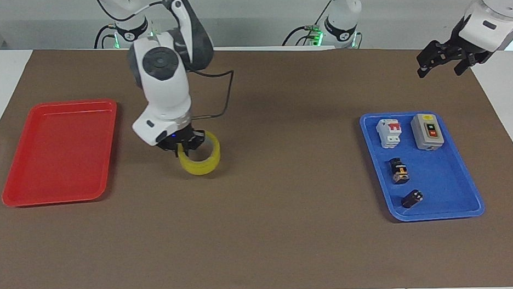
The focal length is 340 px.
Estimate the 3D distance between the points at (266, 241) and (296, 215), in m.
0.107
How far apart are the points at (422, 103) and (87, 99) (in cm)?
108.8
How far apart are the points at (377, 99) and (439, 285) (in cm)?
55.5
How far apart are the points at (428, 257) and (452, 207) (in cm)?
16.8
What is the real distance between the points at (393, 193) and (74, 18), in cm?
178.1
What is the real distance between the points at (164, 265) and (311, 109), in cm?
63.0
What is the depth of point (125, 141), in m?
1.008
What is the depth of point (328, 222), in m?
0.877
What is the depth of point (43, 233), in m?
0.846
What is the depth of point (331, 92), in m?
1.137
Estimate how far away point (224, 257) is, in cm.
82.2
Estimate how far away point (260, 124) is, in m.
1.056
